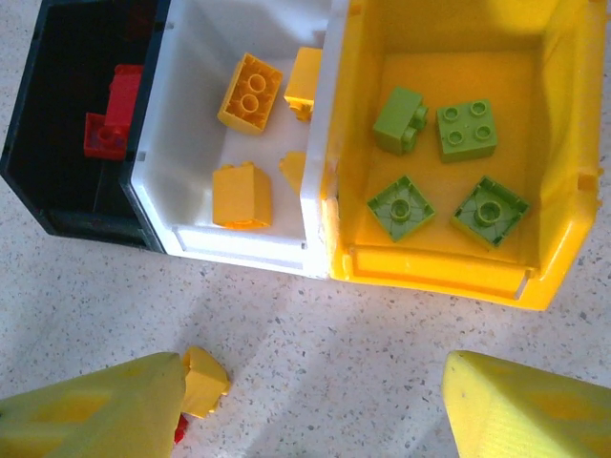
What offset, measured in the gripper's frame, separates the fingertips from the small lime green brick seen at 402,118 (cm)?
right: 5.6 centimeters, up: 3.4 centimeters, forward: 16.8 centimeters

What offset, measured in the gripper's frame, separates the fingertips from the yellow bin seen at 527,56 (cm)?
right: 14.3 centimeters, up: 6.9 centimeters, forward: 20.2 centimeters

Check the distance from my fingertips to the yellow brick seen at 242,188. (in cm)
approximately 18.0 centimeters

